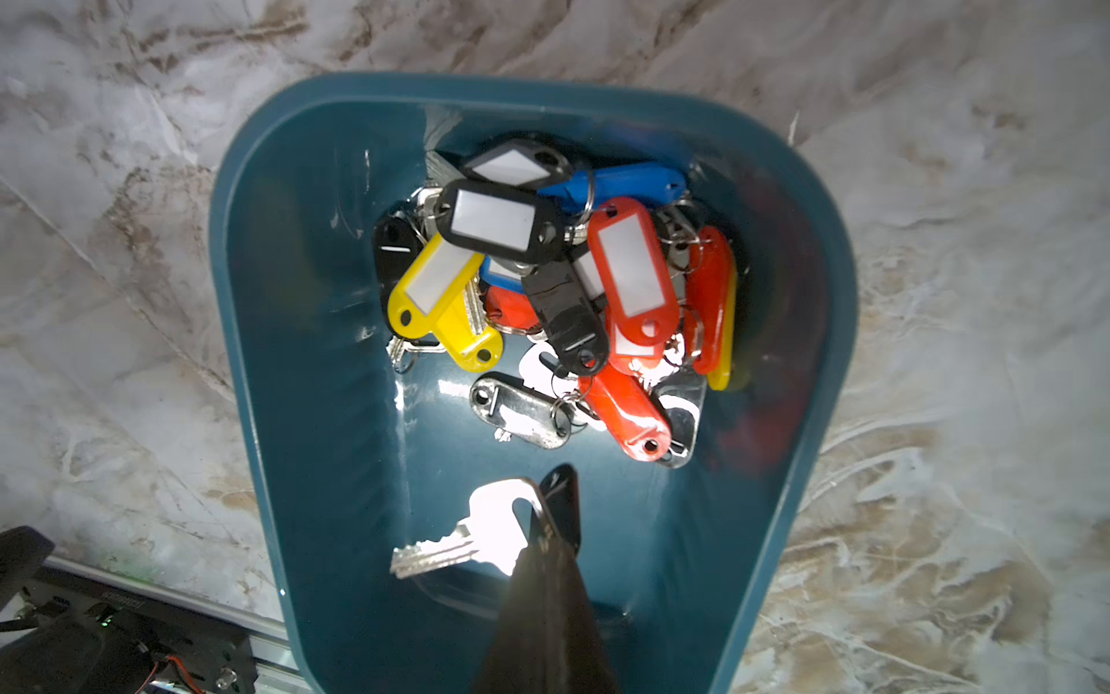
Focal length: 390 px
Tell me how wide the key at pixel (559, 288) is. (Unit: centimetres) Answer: About 2.1 cm.
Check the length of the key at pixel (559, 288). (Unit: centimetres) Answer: Roughly 4.3 cm at its longest.
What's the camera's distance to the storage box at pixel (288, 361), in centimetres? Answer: 13.2 cm or so.
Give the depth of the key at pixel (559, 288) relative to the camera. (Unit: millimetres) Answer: Estimated at 144 mm.
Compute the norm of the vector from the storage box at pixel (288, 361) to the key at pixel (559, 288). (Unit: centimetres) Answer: About 9.7 cm, straight-line.
